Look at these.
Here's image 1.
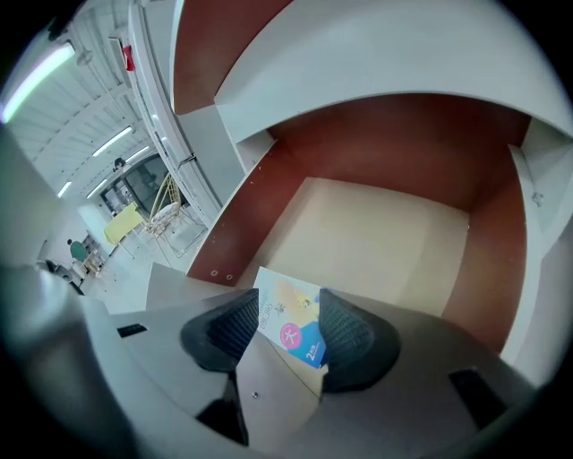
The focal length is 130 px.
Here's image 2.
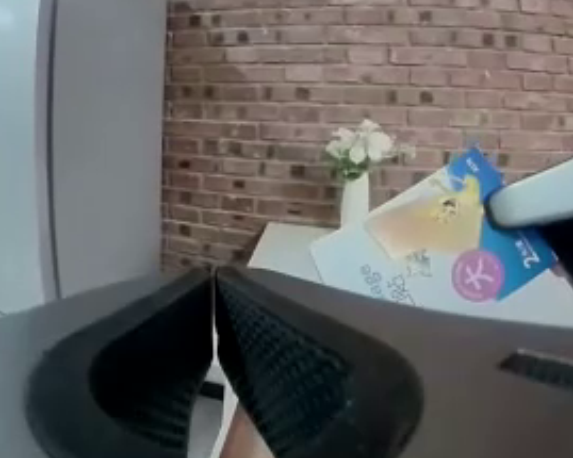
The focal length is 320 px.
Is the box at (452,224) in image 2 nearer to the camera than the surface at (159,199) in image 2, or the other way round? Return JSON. {"value": "box at (452,224) in image 2"}
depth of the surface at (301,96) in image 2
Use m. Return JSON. {"value_m": 0.923}
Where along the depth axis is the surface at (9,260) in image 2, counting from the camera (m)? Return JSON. {"value_m": 0.494}
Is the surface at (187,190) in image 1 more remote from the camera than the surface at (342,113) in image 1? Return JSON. {"value": true}
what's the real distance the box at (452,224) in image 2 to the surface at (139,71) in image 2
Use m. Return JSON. {"value_m": 0.800}
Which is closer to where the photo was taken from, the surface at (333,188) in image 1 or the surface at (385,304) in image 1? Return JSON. {"value": "surface at (385,304) in image 1"}
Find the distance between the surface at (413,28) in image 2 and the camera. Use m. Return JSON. {"value_m": 0.830}
